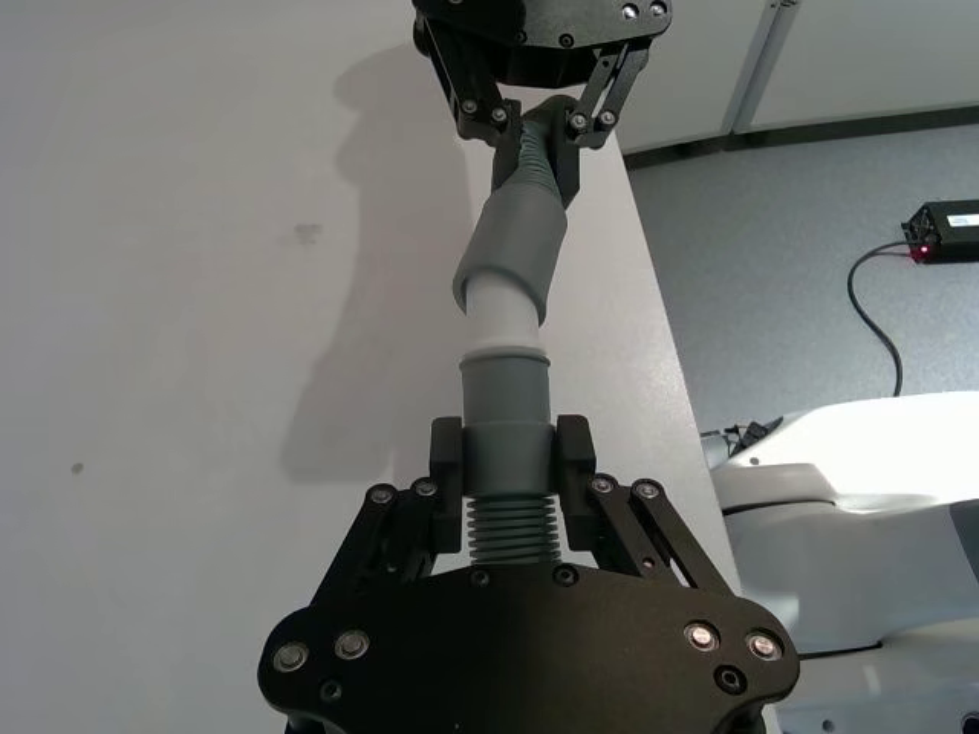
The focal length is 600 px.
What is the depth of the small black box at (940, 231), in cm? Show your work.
Physical span: about 10.9 cm
Edge pixels: (939, 202), (942, 263)
Apparent span = sqrt((942 - 939)^2 + (263 - 202)^2) = 61 px
Distance from the camera = focal length * physical span / apparent span = 600 * 10.9 / 61 = 107.2 cm
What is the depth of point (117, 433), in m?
0.27
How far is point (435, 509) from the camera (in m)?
0.15
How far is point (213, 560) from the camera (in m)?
0.24
